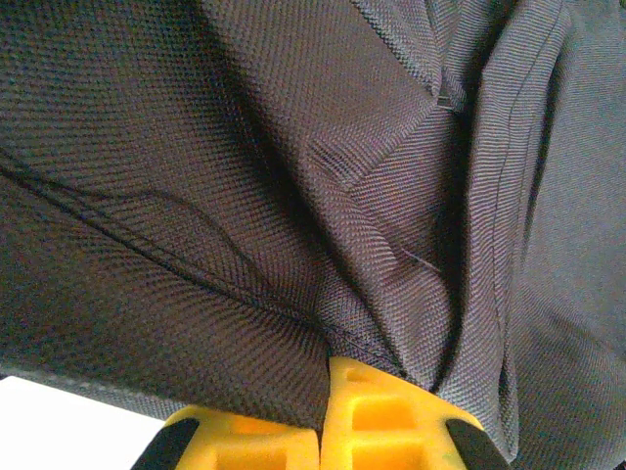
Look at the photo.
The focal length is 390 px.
Query: whats closer to the camera point <472, 316> or point <70, 298>
Result: The nearer one is point <70, 298>.
Query: Can you tell how far point <210, 140> is from the camera?
Result: It's 0.095 meters away.
Query: Is point <514, 94> or is point <539, 253> the farther one from the camera?
Result: Point <539, 253> is the more distant one.
